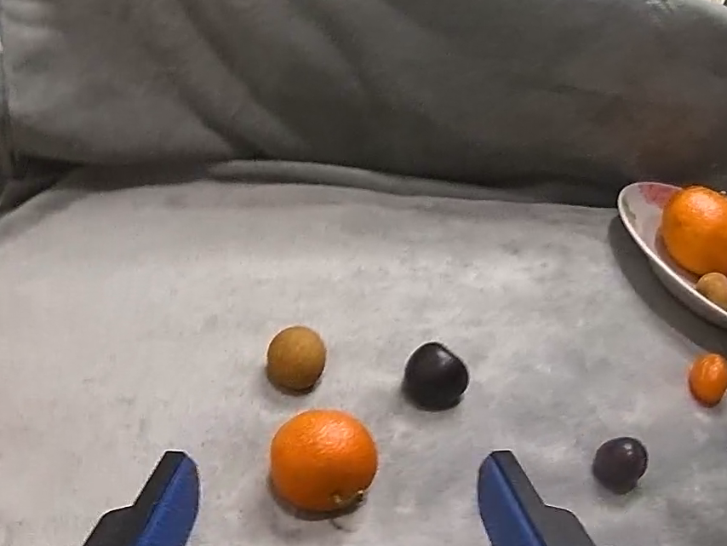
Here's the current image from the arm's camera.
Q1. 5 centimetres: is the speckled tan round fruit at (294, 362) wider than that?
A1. nope

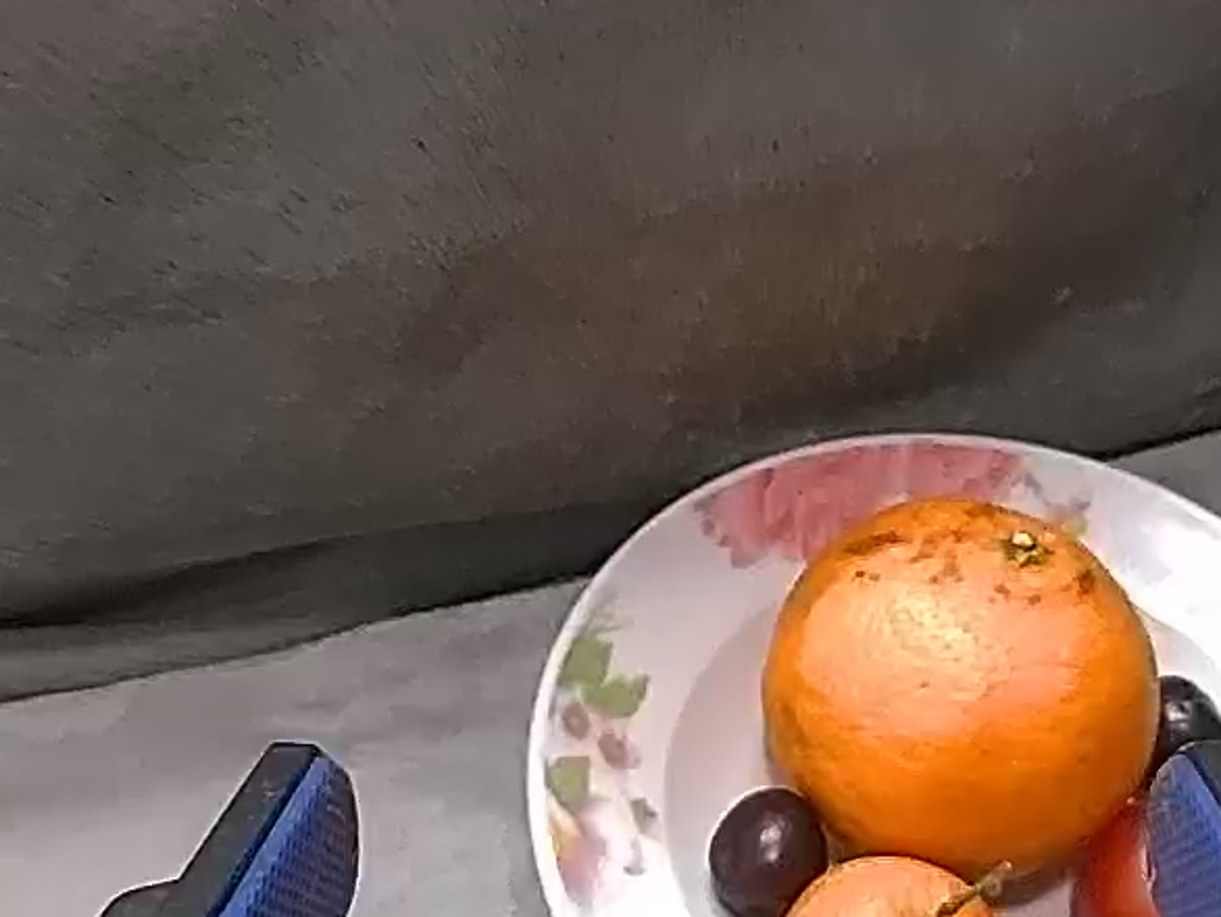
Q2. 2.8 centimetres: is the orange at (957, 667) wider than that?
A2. yep

